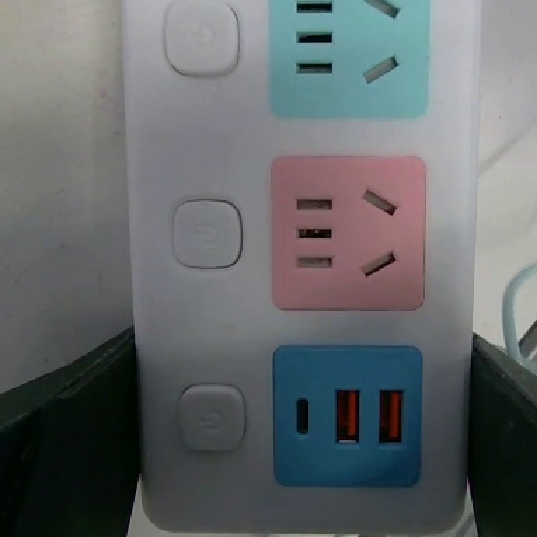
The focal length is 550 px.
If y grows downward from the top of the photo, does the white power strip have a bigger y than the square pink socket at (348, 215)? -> no
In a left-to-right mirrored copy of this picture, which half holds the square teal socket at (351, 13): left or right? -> left
